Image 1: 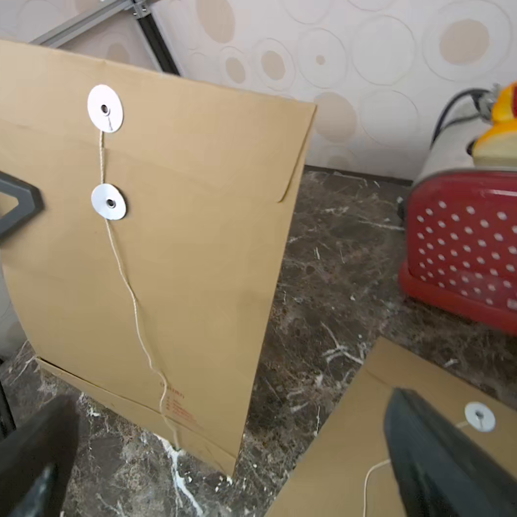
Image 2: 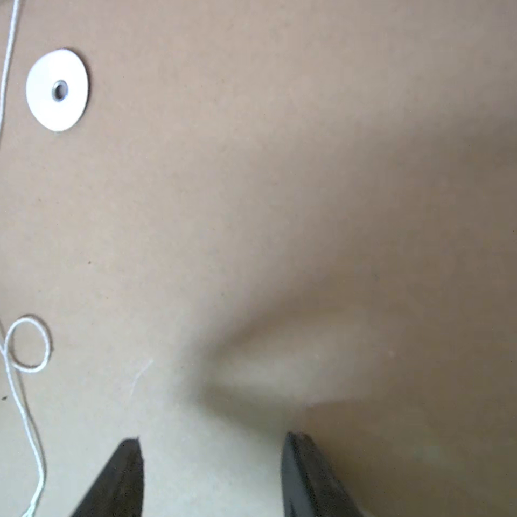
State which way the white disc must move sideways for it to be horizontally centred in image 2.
right

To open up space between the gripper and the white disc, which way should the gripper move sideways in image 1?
right

